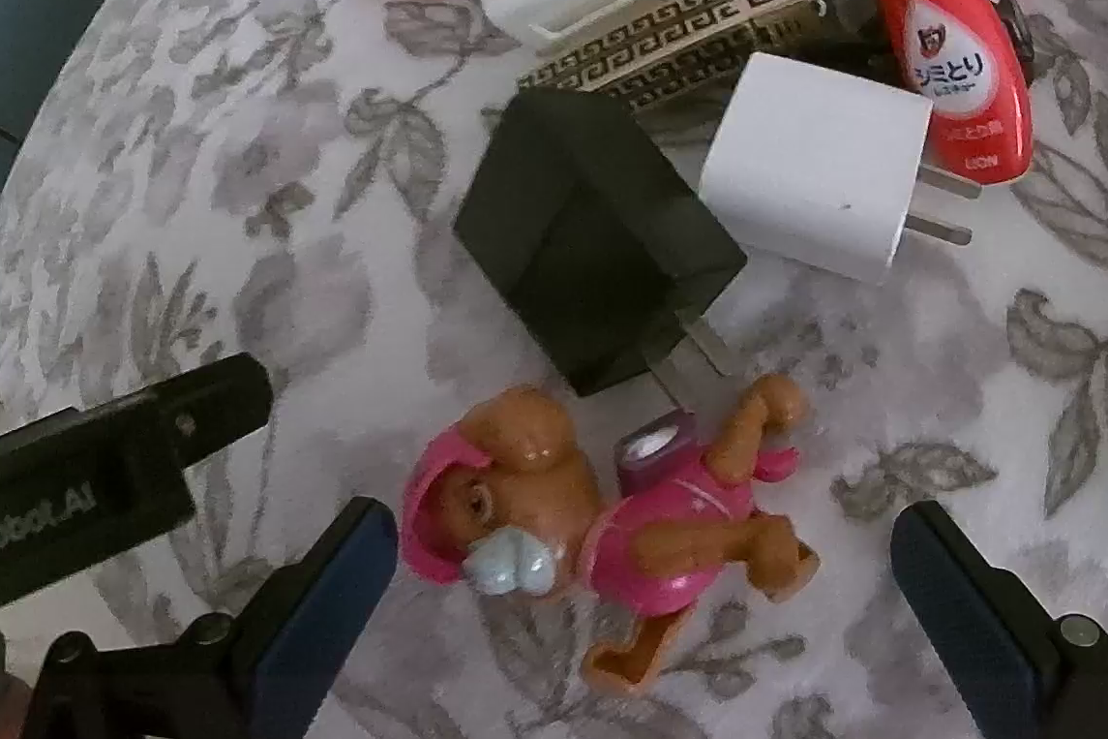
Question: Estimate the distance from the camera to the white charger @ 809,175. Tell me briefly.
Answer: Estimated at 110 mm.

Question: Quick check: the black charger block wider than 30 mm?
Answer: yes

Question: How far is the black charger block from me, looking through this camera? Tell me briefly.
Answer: 106 mm.

